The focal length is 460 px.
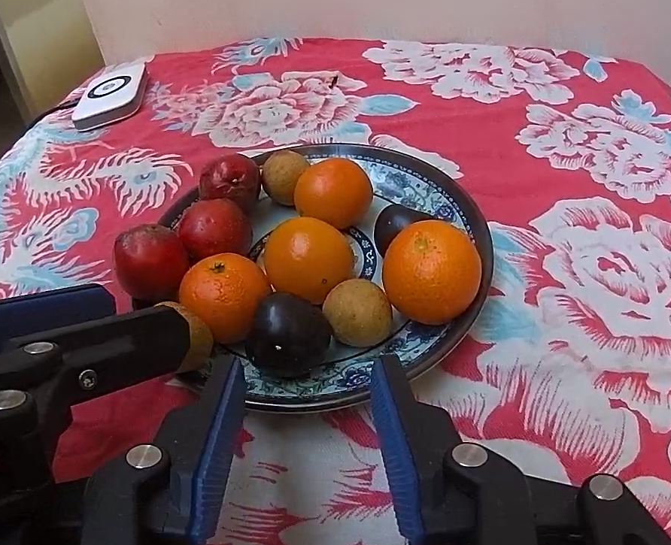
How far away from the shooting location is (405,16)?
1.166 ft

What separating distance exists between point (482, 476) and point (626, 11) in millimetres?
415

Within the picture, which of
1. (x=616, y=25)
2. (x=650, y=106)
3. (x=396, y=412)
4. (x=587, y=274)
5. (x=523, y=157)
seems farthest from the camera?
(x=616, y=25)

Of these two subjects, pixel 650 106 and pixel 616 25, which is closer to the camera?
pixel 650 106

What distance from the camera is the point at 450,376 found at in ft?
0.506

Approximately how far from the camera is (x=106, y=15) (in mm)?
385

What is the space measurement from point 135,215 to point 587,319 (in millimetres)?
229

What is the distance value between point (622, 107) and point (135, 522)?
1.194ft

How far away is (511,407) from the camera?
0.143m

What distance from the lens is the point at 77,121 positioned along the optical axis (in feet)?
1.032

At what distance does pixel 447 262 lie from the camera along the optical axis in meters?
0.144

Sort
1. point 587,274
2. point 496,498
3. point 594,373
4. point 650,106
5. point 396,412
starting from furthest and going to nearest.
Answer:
point 650,106 > point 587,274 > point 594,373 > point 396,412 > point 496,498

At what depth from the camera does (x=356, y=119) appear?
11.22 inches

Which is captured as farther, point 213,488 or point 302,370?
point 302,370

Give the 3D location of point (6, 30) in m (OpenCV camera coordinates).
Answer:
(-1.013, -0.741, 1.014)

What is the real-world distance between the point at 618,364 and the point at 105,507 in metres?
0.166

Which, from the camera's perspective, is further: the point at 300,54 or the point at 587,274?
the point at 300,54

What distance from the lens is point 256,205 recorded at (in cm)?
22.0

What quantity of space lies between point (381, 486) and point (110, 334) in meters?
0.091

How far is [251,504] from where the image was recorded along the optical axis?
13.1 centimetres

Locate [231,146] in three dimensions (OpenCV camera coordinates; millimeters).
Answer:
(-65, -80, 279)

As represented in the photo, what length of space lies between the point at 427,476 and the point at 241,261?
0.108 metres

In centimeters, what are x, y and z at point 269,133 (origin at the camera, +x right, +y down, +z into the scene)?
(-4.1, -8.8, 28.3)
